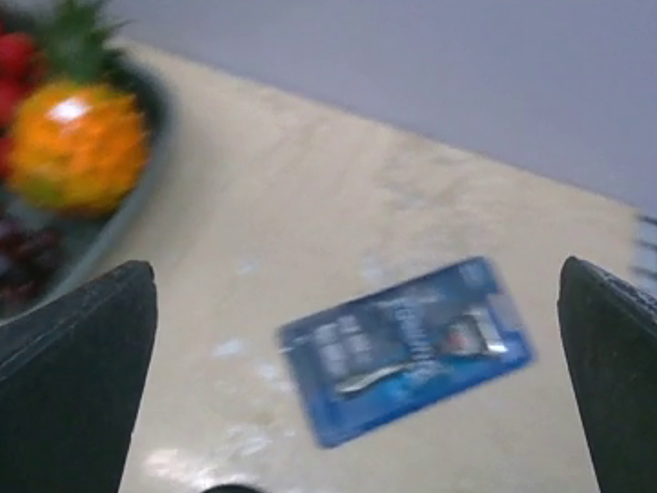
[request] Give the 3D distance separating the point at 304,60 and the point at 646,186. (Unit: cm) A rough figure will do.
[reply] 34 centimeters
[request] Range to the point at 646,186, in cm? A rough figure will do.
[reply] 65 centimeters
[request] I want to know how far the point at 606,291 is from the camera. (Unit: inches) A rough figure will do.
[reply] 5 inches
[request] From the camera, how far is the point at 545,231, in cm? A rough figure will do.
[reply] 67 centimeters
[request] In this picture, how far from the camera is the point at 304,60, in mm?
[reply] 642 millimeters
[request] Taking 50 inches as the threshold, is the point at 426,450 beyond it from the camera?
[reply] no
